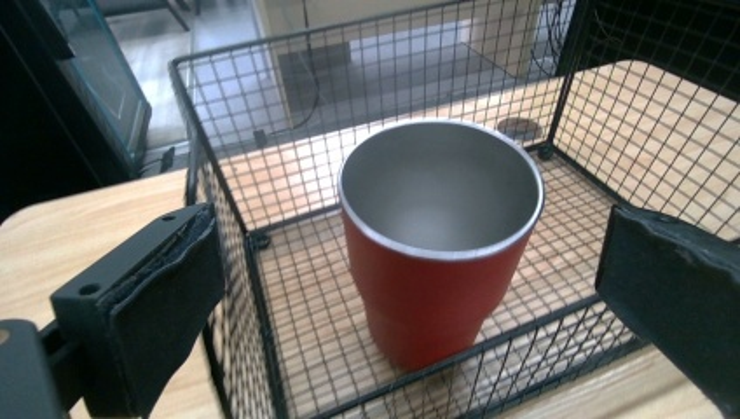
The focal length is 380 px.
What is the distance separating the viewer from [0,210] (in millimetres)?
1014

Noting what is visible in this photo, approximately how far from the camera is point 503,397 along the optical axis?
230 millimetres

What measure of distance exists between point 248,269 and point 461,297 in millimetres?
207

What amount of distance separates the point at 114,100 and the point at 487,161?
1.637 metres

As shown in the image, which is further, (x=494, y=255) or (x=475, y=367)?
(x=475, y=367)

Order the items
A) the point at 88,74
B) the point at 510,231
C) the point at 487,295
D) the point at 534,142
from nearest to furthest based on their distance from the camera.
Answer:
the point at 487,295, the point at 510,231, the point at 534,142, the point at 88,74

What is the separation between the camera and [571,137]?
41.0cm

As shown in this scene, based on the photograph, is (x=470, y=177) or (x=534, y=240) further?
(x=534, y=240)

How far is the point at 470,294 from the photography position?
14.7 centimetres

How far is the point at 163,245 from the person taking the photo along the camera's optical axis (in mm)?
66

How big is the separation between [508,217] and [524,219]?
0.022 meters

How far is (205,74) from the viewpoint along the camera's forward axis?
2.072m

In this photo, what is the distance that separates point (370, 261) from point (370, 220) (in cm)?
6.2

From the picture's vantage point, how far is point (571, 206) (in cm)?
33.8

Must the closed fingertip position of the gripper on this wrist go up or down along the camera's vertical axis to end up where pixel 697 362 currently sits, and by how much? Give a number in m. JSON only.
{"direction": "down", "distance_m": 0.024}

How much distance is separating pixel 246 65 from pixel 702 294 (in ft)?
6.916

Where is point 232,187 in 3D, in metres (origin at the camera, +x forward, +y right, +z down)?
(0.394, -0.143, -0.023)

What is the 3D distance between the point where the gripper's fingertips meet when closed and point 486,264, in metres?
0.044

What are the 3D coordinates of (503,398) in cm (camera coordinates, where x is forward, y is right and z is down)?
(21.9, 7.7, 11.0)

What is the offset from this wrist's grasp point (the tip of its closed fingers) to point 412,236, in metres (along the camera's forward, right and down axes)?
(0.120, 0.016, 0.014)

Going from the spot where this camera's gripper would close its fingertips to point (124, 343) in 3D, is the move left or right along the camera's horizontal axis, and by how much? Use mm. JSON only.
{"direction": "left", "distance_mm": 46}

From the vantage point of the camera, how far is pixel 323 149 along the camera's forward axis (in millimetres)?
439

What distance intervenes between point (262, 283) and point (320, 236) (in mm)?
63

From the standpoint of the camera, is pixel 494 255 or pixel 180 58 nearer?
pixel 494 255

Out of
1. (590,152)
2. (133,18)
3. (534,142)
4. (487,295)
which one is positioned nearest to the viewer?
(487,295)

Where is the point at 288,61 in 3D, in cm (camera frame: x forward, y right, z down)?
(144.2, -31.1, -56.4)

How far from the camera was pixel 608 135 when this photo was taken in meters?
0.414
